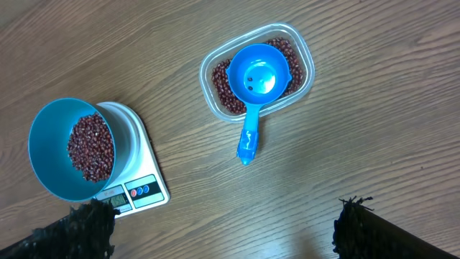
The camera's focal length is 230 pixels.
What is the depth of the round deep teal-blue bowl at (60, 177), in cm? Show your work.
Actual size ≈ 16.1 cm
Opposite edges: (56, 195), (90, 104)
Size in pixels = √((90 - 56)² + (195 - 104)²) = 97 px
Depth = focal length · actual size / size in pixels = 230 · 16.1 / 97 = 38.2 cm
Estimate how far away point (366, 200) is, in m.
0.38
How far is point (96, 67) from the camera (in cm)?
46.8
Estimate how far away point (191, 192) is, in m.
0.44
